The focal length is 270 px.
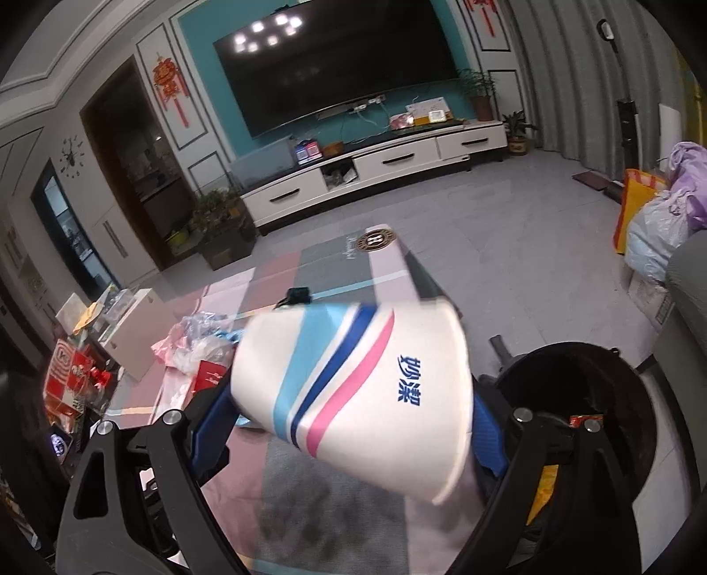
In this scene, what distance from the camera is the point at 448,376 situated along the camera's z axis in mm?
83

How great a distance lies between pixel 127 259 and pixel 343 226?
104.44 inches

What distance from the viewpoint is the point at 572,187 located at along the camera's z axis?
47.53 inches

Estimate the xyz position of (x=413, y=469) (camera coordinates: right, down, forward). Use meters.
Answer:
(0.020, 0.057, 0.070)

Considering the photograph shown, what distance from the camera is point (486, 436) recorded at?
69mm

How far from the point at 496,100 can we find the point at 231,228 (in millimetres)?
2355

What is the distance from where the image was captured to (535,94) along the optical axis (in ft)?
4.899

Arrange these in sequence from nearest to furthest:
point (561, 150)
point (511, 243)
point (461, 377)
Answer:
point (461, 377) → point (511, 243) → point (561, 150)

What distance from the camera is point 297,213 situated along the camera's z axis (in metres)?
1.937

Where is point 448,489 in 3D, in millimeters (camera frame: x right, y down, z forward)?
(32, 65, 66)

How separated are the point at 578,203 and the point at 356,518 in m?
1.690

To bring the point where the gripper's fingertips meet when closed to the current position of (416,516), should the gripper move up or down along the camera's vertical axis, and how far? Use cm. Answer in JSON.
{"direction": "down", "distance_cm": 16.4}

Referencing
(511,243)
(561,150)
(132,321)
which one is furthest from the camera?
(561,150)

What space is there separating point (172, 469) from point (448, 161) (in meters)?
2.073

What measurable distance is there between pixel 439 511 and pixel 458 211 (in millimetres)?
1446

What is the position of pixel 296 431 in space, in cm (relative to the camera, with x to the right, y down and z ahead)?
(-1.8, 4.7, 7.9)

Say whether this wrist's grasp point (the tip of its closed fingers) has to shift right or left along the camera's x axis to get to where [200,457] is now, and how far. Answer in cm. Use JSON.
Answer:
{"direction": "left", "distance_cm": 4.5}

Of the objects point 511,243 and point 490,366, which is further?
point 511,243

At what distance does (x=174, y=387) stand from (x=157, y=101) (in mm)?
2444

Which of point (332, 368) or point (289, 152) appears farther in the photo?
point (289, 152)

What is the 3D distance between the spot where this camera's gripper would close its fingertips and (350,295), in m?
0.307

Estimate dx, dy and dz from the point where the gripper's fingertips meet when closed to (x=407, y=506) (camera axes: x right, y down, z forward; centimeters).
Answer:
(5.0, 15.9, 5.1)

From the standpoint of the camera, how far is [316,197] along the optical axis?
184.7cm

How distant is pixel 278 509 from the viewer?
204 mm

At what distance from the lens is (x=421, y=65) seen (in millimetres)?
1486

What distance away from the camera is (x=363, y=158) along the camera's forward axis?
5.607 feet

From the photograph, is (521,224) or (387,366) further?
(521,224)
